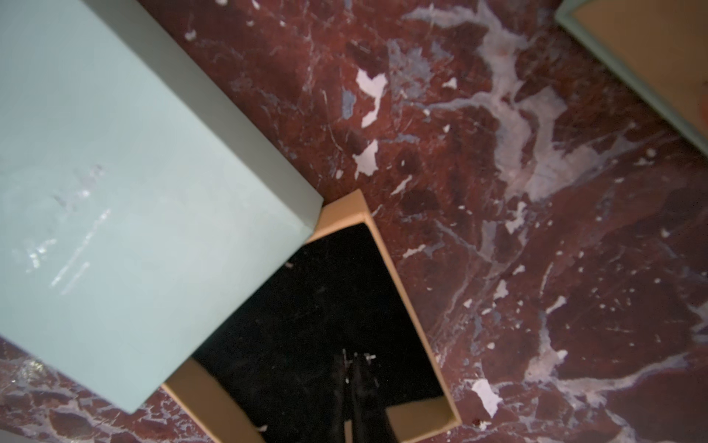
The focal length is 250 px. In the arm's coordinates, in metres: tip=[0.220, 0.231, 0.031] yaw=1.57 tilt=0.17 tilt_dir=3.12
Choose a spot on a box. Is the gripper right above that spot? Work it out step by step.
Box: pixel (421, 419)
Spot straight below the gripper: (347, 364)
Error right in the image ≈ 0.030 m
Error up in the image ≈ -0.024 m
Image right, in the arm's axes = (cos(yaw), sin(yaw)) = (cos(1.57), sin(1.57)) = (0.001, 1.000)
Image up, in the arm's axes = (-sin(yaw), cos(yaw)) = (-1.000, 0.001)
Move = error right × image right + error up × image up = 0.030 × (0.001, 1.000) + (-0.024) × (-1.000, 0.001) = (0.024, 0.030) m
Target = tip + move = (0.220, 0.231) + (0.024, 0.030) = (0.244, 0.261) m
Distance to move = √(0.024² + 0.030²) = 0.038 m
Lined up (within 0.02 m)? 0.038 ≥ 0.02, so no
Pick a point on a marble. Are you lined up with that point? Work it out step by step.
Marble: pixel (534, 188)
Spot straight below the gripper: (347, 364)
Error right in the image ≈ 0.074 m
Error up in the image ≈ 0.060 m
Image right, in the arm's axes = (cos(yaw), sin(yaw)) = (cos(1.57), sin(1.57)) = (0.001, 1.000)
Image up, in the arm's axes = (-sin(yaw), cos(yaw)) = (-1.000, 0.001)
Move = error right × image right + error up × image up = 0.074 × (0.001, 1.000) + 0.060 × (-1.000, 0.001) = (-0.060, 0.074) m
Target = tip + move = (0.220, 0.231) + (-0.060, 0.074) = (0.160, 0.305) m
Distance to move = √((-0.060)² + 0.074²) = 0.095 m
Lined up (within 0.02 m)? 0.095 ≥ 0.02, so no
